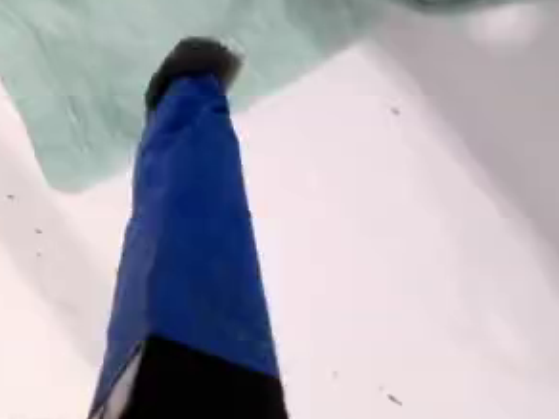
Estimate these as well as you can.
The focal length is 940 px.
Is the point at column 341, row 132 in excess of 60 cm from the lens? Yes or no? No
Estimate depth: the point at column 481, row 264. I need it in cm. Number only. 27.1
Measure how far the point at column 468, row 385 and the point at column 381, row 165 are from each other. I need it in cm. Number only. 7.5
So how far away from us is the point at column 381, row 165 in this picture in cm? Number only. 26.7
